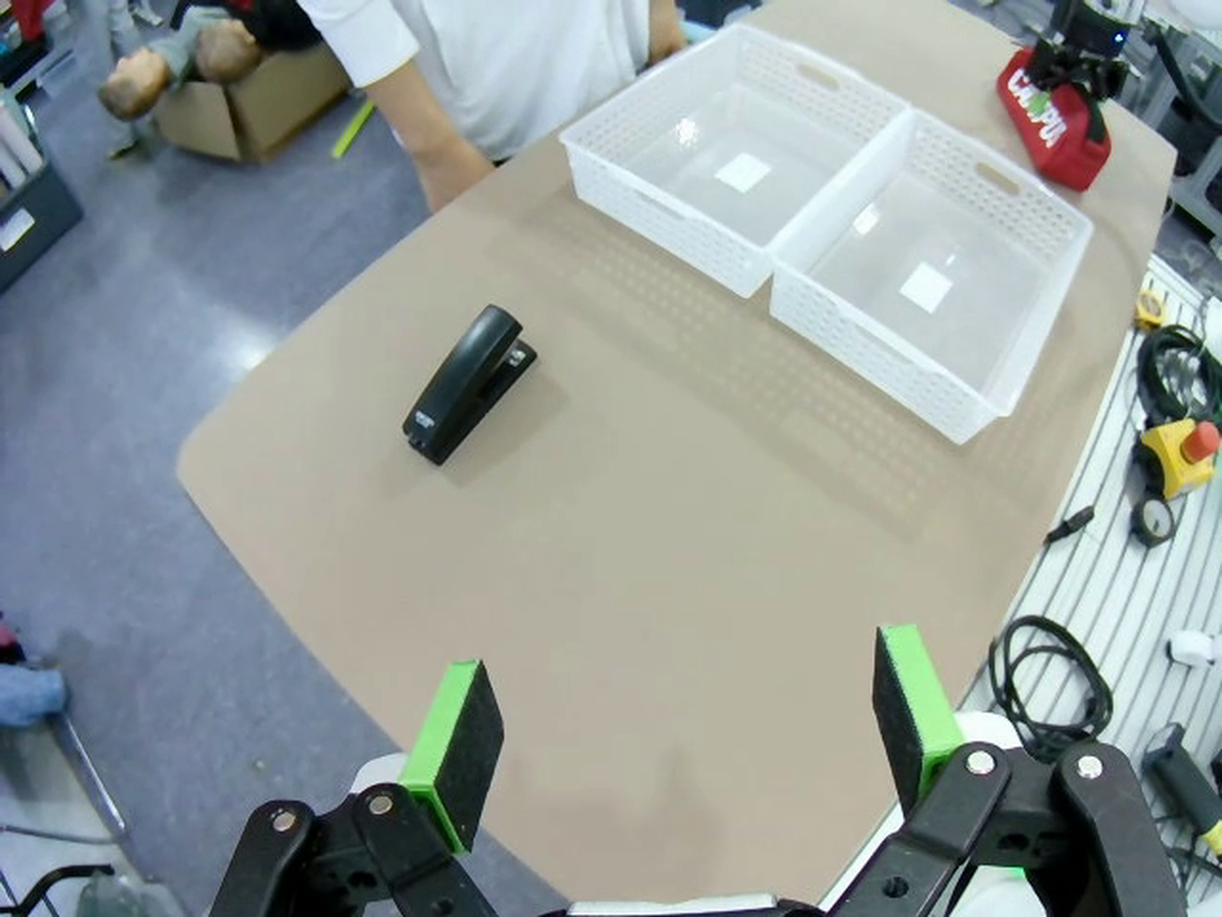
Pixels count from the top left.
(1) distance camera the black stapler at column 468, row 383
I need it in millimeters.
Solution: About 483 mm from the camera.
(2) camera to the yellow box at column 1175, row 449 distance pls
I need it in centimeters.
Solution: The camera is 59.6 cm from the yellow box at column 1175, row 449.
